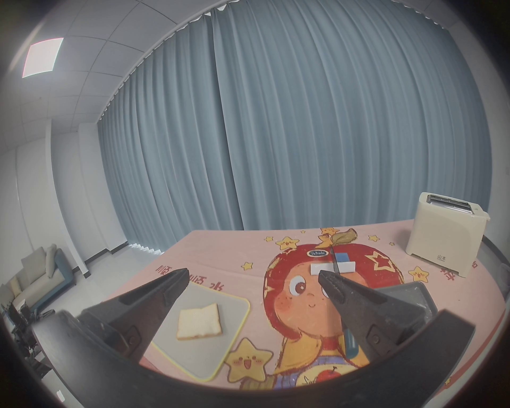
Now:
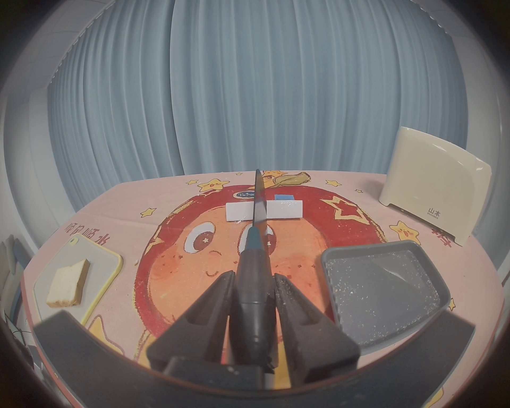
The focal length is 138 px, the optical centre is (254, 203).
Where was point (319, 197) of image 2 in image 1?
[364, 253]
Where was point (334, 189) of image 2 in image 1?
[374, 244]
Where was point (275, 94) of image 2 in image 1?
[318, 150]
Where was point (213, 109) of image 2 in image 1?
[265, 164]
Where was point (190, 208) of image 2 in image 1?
[281, 264]
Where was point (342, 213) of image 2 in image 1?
[378, 265]
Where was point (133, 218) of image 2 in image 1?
[236, 270]
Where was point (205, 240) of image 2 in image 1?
[302, 287]
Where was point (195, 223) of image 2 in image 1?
[290, 276]
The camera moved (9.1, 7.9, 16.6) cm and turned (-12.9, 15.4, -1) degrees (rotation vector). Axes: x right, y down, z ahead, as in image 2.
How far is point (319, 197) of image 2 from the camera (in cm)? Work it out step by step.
Same point in image 1: (364, 253)
Lens distortion: too large to triangulate
Depth by eye: about 26.1 cm
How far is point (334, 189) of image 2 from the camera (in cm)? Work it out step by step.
Same point in image 1: (374, 244)
Lens distortion: too large to triangulate
Depth by eye: about 29.0 cm
